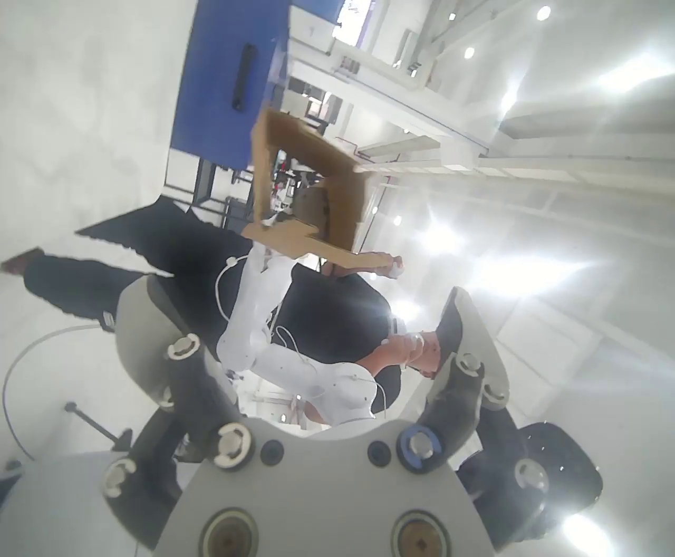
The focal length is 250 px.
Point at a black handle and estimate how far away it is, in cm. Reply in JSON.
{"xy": [249, 53], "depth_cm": 53.3}
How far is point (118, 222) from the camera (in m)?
0.701
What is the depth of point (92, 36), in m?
0.239
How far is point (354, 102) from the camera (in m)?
5.652
